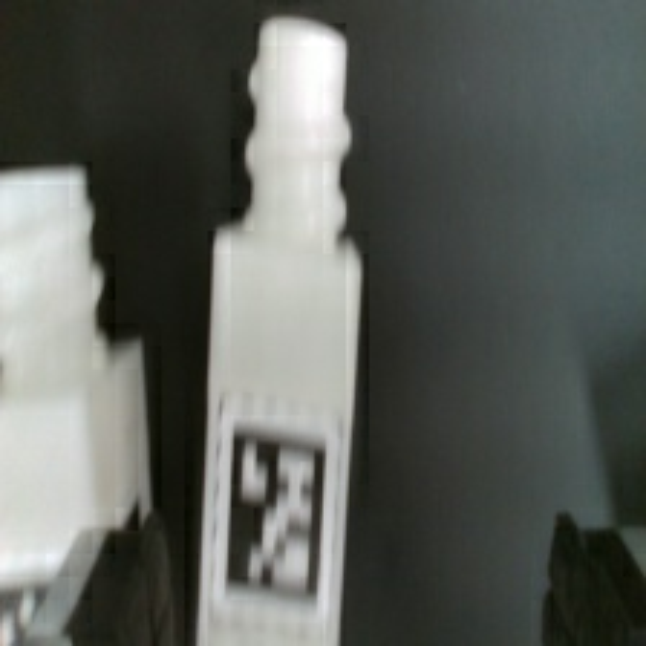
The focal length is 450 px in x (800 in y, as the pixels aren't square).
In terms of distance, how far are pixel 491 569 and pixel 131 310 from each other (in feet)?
0.358

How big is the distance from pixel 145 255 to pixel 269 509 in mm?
55

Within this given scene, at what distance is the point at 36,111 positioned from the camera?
0.120m

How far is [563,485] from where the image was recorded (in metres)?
0.130

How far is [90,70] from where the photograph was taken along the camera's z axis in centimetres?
11.9

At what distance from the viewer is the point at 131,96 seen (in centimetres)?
12.0

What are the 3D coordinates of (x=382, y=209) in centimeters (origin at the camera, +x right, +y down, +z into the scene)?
(1.5, -1.7, 12.3)

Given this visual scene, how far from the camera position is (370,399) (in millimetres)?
127

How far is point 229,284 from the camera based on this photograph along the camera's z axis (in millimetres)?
95

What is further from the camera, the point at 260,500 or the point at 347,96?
the point at 347,96

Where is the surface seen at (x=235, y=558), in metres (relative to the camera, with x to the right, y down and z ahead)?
(-0.020, 0.029, 0.099)

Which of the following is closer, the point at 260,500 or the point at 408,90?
the point at 260,500

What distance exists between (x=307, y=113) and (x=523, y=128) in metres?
0.061

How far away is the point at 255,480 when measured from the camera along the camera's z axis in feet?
0.320

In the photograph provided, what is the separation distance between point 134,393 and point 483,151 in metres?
0.099

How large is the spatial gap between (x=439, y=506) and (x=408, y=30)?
7.4 centimetres

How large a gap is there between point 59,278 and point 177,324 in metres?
0.030

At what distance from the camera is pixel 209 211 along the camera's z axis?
0.402ft

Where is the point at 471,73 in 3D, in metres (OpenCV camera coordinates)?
(0.038, -0.036, 0.121)

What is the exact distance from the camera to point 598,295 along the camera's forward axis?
0.126 metres
